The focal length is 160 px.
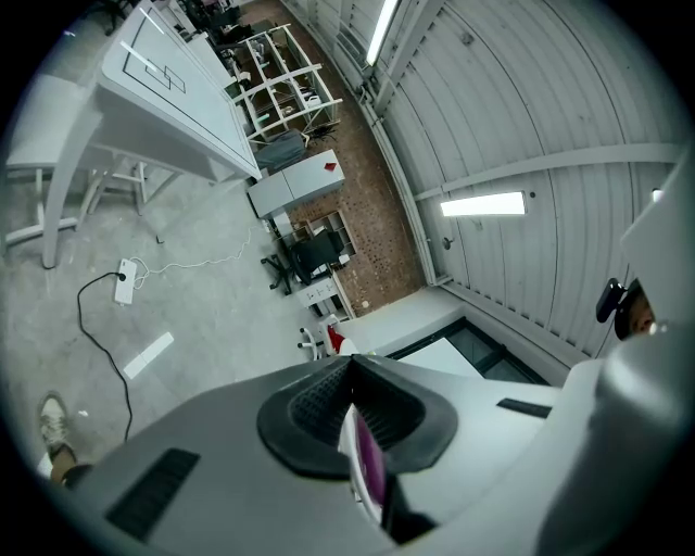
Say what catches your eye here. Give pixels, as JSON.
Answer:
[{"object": "purple eggplant", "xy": [374, 469]}]

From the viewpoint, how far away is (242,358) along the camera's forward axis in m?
1.112

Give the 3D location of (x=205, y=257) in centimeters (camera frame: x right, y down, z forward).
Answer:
(-119.7, -15.9, 113.6)

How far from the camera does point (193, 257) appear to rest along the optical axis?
989 mm

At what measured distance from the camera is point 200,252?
108.2 centimetres

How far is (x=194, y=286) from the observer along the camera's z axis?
0.925 metres

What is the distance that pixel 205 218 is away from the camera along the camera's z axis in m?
1.261

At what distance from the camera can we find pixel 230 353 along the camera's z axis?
1020 mm

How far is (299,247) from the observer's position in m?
2.384

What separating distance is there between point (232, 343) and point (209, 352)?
27.0cm

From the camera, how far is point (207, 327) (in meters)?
0.913

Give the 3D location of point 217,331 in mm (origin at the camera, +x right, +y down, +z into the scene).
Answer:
(-950, 404, 991)
